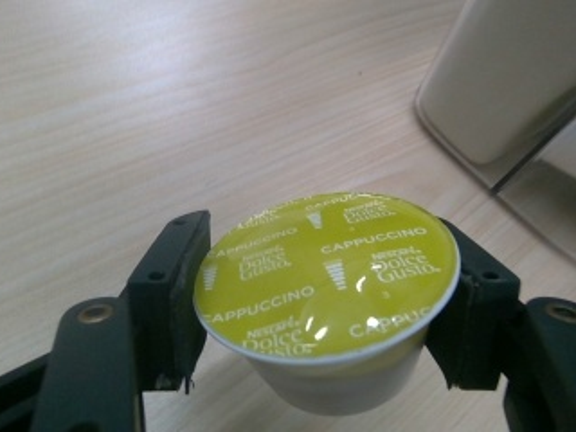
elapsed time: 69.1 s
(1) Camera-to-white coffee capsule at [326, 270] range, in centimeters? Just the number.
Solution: 7.2
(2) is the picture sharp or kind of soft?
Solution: a bit soft and grainy
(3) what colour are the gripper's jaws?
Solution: they're black or very dark grey.
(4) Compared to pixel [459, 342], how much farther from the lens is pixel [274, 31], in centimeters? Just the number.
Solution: 18.7
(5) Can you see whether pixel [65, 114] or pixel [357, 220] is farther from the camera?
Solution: pixel [65, 114]
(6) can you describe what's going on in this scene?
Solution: a dark two-jawed gripper is holding a nescafé dolce gusto cappuccino capsule over a light wood-grain surface. part of a smooth grey-beige object with a dark seam shows in the upper right corner.
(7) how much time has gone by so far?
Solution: 69.1 seconds have gone by.
